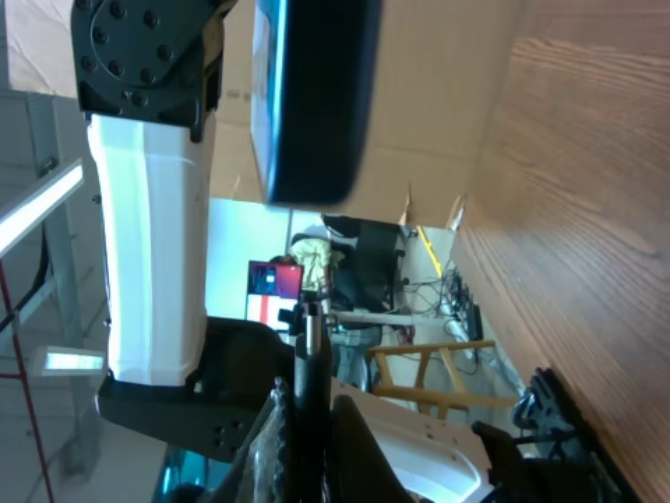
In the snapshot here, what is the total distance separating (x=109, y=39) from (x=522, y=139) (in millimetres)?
651

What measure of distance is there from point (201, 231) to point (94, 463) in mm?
5445

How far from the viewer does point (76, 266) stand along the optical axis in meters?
3.90

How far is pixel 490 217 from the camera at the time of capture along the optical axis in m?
0.79

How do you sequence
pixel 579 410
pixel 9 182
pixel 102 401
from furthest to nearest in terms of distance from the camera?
pixel 9 182
pixel 579 410
pixel 102 401

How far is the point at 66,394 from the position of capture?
4106 millimetres

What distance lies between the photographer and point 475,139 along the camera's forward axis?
0.85 metres

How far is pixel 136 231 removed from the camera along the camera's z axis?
25.0cm

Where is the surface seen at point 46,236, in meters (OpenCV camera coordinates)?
(-2.237, -0.114, 3.451)

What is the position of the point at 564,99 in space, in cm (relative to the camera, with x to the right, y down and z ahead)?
(30.8, -20.3, 60.9)

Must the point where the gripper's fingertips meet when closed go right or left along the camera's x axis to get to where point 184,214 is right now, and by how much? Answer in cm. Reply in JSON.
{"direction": "left", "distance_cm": 8.1}

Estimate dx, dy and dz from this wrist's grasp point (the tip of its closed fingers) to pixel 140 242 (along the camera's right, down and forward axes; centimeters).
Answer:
(-10.8, -4.0, 15.9)

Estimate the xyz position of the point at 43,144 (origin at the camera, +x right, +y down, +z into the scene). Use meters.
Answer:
(-2.168, -0.796, 3.306)

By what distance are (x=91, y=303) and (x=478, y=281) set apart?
163.95 inches

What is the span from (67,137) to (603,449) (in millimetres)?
3934

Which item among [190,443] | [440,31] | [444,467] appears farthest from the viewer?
[440,31]

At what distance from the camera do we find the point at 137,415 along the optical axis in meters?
0.30

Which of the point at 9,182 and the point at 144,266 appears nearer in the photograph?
the point at 144,266

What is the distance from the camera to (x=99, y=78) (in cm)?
20.5

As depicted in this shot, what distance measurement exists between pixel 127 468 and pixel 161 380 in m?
5.25

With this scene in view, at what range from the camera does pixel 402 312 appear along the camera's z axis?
144.46 inches

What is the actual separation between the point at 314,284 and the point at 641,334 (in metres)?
3.19

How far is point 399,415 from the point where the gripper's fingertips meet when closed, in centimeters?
32.4

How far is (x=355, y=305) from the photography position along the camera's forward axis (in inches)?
145.79

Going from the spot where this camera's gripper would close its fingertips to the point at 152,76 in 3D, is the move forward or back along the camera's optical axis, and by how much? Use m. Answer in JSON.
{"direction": "forward", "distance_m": 0.112}

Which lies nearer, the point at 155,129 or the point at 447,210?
the point at 155,129

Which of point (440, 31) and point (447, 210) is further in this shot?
point (447, 210)
